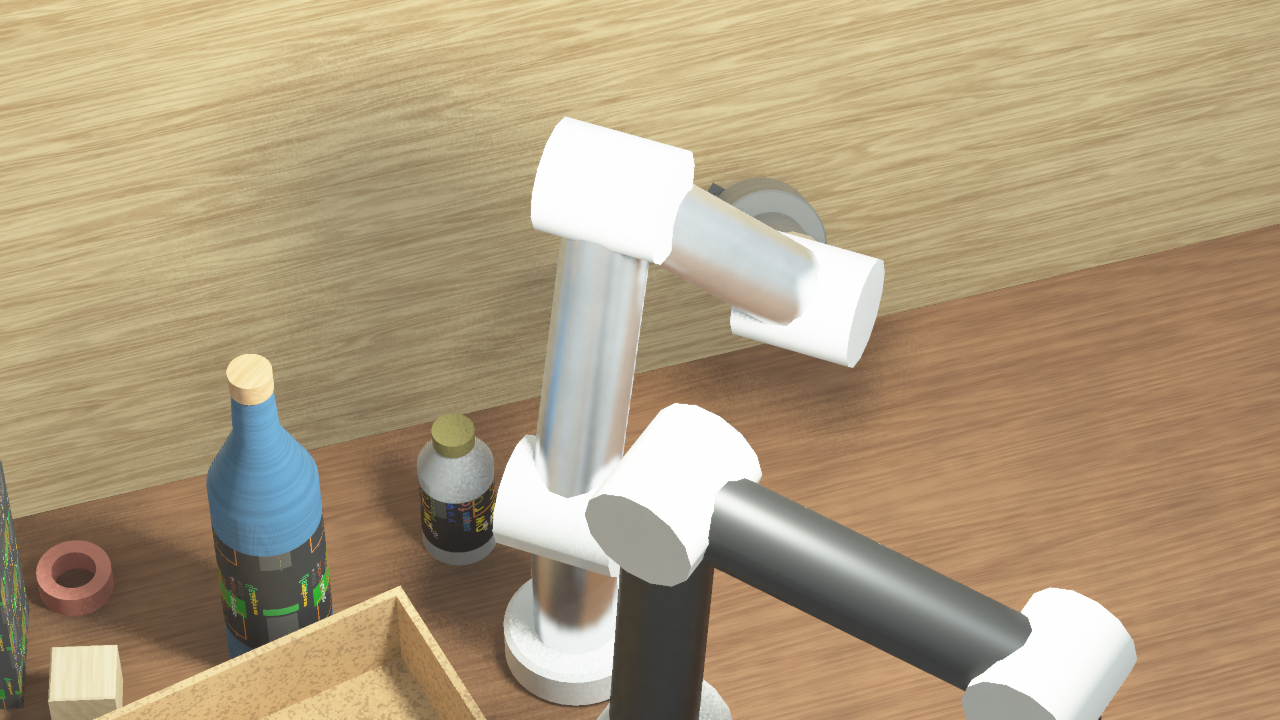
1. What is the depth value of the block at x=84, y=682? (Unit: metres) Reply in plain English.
Roughly 3.26 m.
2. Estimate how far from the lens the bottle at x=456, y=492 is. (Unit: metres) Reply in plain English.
3.32 m, roughly.
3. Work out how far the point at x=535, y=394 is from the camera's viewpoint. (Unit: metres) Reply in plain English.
Around 3.85 m.
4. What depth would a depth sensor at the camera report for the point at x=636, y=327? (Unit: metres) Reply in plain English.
It's 3.12 m away.
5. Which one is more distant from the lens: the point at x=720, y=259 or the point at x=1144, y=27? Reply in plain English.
The point at x=1144, y=27 lies farther out.
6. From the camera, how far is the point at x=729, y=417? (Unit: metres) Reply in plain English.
Its depth is about 3.46 m.
